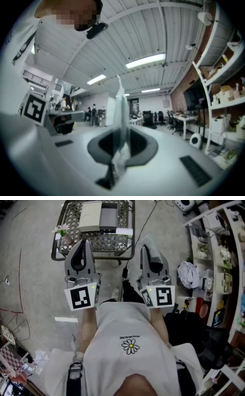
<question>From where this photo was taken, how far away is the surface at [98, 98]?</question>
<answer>16.5 ft, roughly.</answer>
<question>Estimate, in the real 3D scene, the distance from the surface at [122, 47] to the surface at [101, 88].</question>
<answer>It's about 11.4 ft.</answer>
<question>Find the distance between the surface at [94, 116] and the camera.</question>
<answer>About 12.4 ft.</answer>
